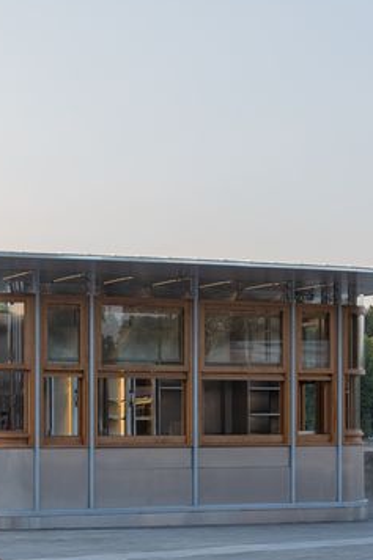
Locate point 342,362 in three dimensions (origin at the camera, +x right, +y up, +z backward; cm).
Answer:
(238, -126, -2534)

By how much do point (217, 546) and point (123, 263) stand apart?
4446mm

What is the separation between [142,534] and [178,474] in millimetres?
2229

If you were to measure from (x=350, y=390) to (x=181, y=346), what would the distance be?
321 centimetres

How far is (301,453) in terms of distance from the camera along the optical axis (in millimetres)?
24832

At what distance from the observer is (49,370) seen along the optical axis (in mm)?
23004

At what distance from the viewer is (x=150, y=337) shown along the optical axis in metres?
23.9

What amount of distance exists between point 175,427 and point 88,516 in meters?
1.96

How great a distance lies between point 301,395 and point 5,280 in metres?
5.06

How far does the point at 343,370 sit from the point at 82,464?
465cm

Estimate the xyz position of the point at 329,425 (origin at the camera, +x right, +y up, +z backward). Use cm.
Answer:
(218, -221, -2531)

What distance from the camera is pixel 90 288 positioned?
23.2m

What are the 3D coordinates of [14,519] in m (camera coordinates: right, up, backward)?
(-2.32, -3.24, -22.45)

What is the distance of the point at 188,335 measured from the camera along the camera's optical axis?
949 inches

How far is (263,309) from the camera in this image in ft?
80.7

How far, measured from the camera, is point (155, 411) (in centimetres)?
2386

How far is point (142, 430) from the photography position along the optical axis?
2371cm

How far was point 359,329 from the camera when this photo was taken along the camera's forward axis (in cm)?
2589
